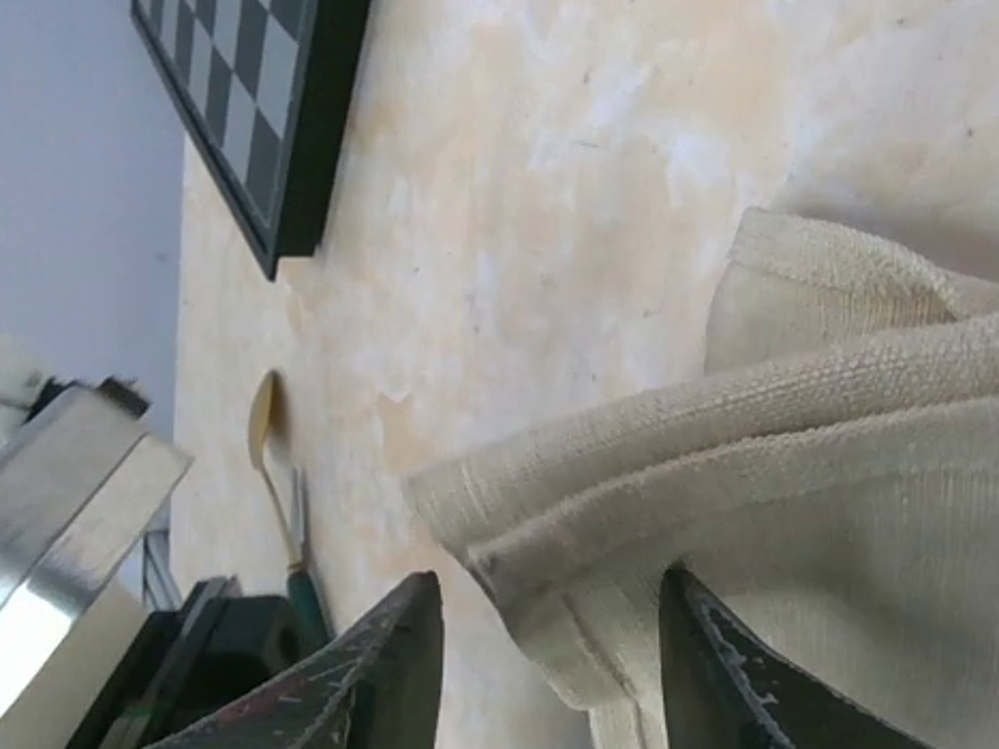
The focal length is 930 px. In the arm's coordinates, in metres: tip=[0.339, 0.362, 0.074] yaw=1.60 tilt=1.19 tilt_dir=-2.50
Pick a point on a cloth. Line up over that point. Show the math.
Cloth: at (861, 476)
Spot straight below the gripper: (551, 589)
Error right in the image ~ 0.041 m
Error up in the image ~ 0.019 m
Image right, in the arm's axes = (cos(yaw), sin(yaw)) = (cos(1.60), sin(1.60)) = (-0.029, 1.000)
Image up, in the arm's axes = (-sin(yaw), cos(yaw)) = (-1.000, -0.029)
Move = error right * image right + error up * image up = 0.041 * (-0.029, 1.000) + 0.019 * (-1.000, -0.029) = (-0.020, 0.040) m
Target = tip + move = (0.339, 0.362) + (-0.020, 0.040) = (0.319, 0.402) m
Distance to move = sqrt((-0.020)**2 + 0.040**2) = 0.045 m
Already lined up (within 0.02 m)? 0.045 >= 0.02, so no
